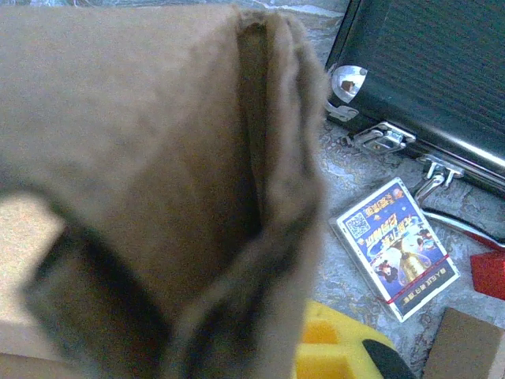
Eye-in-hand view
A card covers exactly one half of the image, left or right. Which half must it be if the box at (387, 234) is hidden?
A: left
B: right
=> B: right
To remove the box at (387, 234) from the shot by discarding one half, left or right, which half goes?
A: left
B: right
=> B: right
